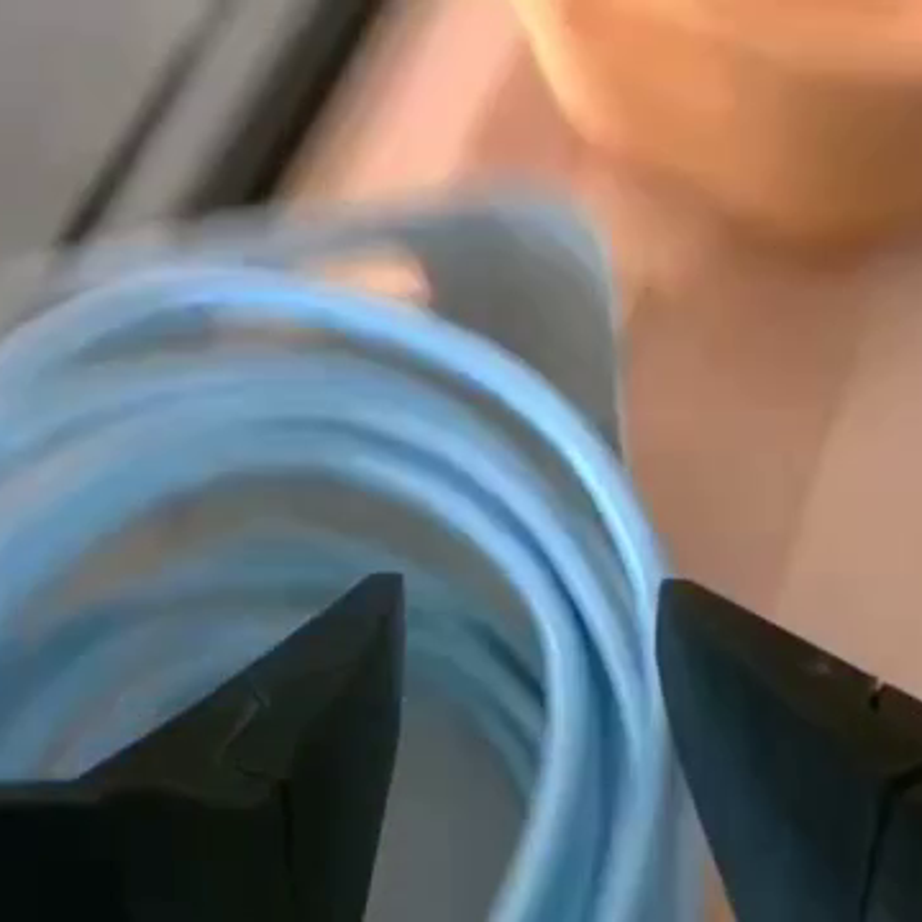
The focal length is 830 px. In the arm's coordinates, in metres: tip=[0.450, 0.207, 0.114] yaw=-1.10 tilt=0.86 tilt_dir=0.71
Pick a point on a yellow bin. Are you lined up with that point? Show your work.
Yellow bin: at (833, 111)
Going straight down, the gripper lands at: (561, 660)
Gap right in the image ≈ 0.062 m
Gap up in the image ≈ 0.111 m
Image right, in the arm's axes = (cos(yaw), sin(yaw)) = (cos(-1.10), sin(-1.10)) = (0.454, -0.891)
Image up, in the arm's axes = (-sin(yaw), cos(yaw)) = (0.891, 0.454)
Move = gap right · image right + gap up · image up = 0.062 · (0.454, -0.891) + 0.111 · (0.891, 0.454) = (0.127, -0.005) m
New position = tip + move = (0.450, 0.207) + (0.127, -0.005) = (0.577, 0.202) m
Distance to move = √(0.127² + (-0.005)²) = 0.127 m
Lined up (within 0.02 m)? 0.127 ≥ 0.02, so no
